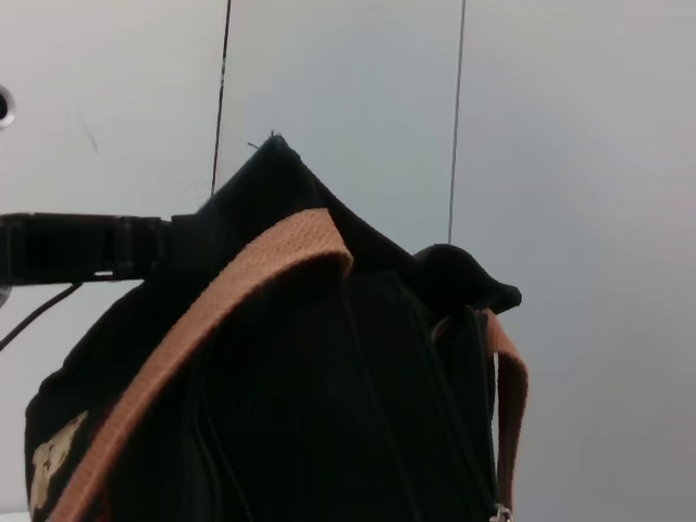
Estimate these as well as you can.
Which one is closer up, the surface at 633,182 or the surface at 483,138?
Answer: The surface at 633,182.
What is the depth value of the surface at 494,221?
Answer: 544 mm.
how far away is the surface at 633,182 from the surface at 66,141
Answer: 550 mm.
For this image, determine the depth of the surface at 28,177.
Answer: 679 mm.
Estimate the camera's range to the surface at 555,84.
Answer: 523 mm.
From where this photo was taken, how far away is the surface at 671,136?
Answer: 467 mm.
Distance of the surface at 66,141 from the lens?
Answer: 694 mm.
